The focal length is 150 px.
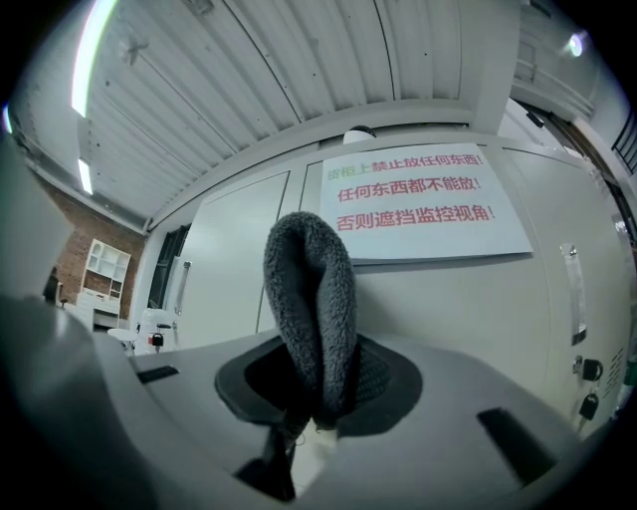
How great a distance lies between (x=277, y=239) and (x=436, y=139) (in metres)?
0.238

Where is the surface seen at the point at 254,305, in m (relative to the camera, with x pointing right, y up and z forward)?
(-0.074, -0.062, 0.156)

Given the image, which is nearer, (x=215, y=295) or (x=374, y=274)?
(x=374, y=274)

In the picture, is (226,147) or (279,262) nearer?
(279,262)

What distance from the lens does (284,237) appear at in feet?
0.232

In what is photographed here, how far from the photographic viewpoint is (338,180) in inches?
6.82

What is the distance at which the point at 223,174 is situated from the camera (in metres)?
1.278

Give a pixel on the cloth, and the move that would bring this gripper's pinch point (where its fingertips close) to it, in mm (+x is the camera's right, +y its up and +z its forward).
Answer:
(310, 300), offset (2, 28, -34)

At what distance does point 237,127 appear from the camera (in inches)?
39.08

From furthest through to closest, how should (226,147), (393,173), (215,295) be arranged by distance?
(226,147)
(215,295)
(393,173)

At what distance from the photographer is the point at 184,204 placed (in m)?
1.702

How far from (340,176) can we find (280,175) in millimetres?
107

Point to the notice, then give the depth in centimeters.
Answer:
[418, 202], 12.7 centimeters

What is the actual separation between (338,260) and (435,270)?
0.308 feet

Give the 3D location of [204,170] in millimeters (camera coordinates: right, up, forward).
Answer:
(-1391, 961, 1430)

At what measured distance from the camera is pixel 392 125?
30.29 inches

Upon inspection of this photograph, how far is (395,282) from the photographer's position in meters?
0.114

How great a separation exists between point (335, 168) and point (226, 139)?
1.585 metres

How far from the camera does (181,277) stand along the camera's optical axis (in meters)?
0.247
